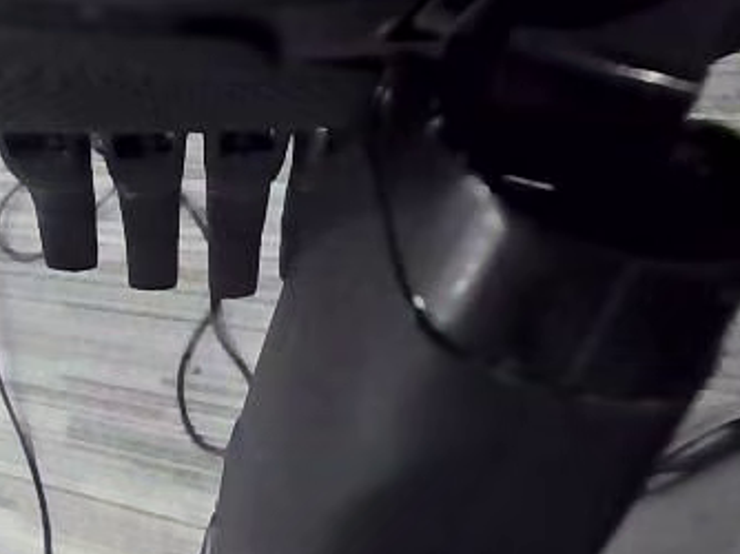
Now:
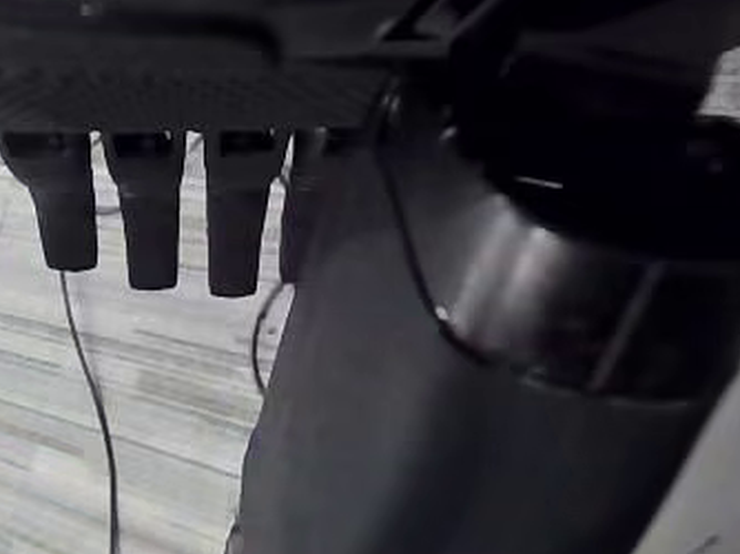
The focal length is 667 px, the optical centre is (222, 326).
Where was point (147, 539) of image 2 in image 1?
out of view
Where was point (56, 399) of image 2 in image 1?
out of view
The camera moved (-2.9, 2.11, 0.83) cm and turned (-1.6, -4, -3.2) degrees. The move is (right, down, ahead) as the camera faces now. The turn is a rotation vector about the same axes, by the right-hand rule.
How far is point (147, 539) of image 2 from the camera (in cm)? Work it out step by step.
In image 1: out of view, so can't triangulate
Estimated depth ≈ 69.3 cm
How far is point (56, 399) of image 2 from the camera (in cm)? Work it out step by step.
In image 1: out of view, so can't triangulate
Estimated depth ≈ 76.8 cm
